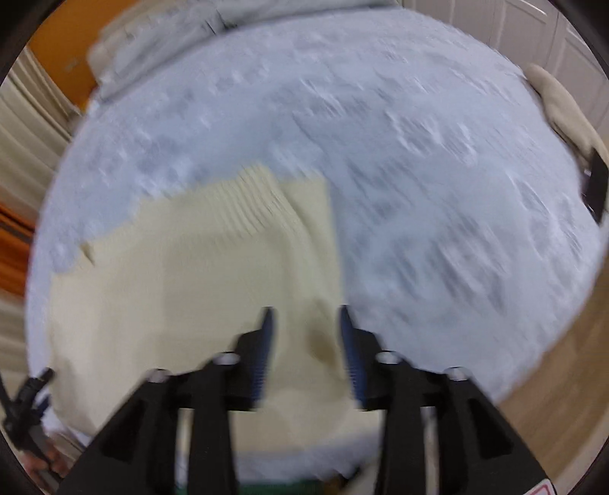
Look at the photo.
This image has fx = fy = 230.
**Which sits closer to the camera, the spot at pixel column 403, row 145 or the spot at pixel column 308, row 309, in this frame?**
The spot at pixel column 308, row 309, by the look of it.

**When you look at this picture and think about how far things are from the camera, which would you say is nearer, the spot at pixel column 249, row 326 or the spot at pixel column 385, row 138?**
The spot at pixel column 249, row 326 is nearer.

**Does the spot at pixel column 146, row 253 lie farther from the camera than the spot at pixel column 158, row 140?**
No.

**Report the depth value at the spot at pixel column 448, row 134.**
Around 23.1cm.

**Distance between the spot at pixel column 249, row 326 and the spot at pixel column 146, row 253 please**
Roughly 15.4cm in a straight line.

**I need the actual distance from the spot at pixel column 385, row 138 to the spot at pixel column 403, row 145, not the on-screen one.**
I get 2.2cm.

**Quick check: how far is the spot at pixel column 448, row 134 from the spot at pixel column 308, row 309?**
roughly 27.3cm

